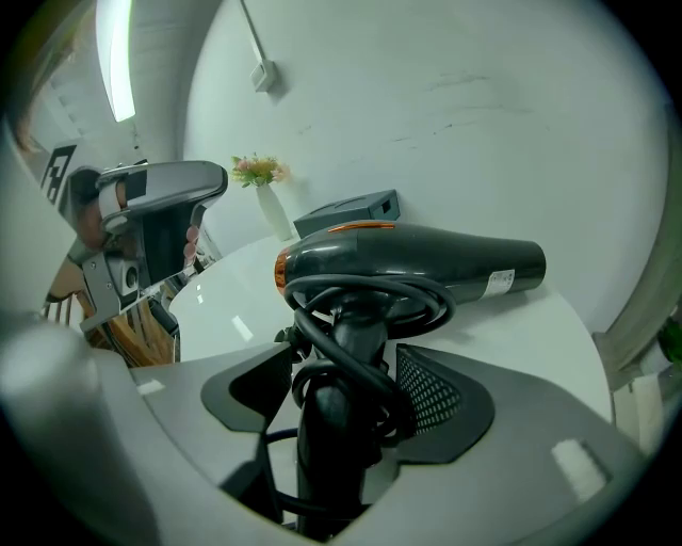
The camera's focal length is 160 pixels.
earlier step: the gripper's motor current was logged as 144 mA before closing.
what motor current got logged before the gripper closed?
it was logged as 144 mA.
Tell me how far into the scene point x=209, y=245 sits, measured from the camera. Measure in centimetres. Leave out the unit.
297.0
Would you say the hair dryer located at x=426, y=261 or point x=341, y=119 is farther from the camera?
point x=341, y=119
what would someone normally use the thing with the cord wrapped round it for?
drying hair
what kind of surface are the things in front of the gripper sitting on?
a white tabletop
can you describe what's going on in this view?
a gripper is holding a black hair dryer with orange trim, its cord wrapped around the handle, over a white table. behind it there's a dark box and a white vase of flowers near a pale wall. on the left, someone's hand is on another handheld device.
